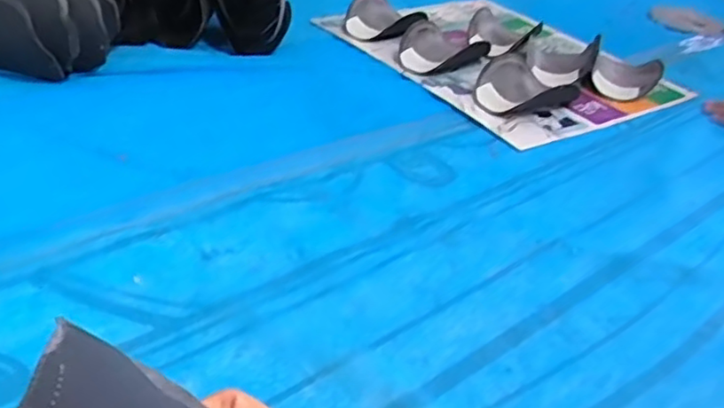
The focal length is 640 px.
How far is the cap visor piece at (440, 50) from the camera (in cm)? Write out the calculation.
Edge pixels: (408, 27), (485, 55)
True size ≈ 11.8 cm
Size in pixels = √((485 - 408)² + (55 - 27)²) = 82 px
Distance = focal length · true size / size in pixels = 640 · 11.8 / 82 = 92.1 cm
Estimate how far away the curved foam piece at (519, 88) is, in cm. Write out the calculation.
Edge pixels: (472, 92), (580, 92)
True size ≈ 14.3 cm
Size in pixels = 580 - 472 = 108 px
Distance = focal length · true size / size in pixels = 640 · 14.3 / 108 = 84.7 cm
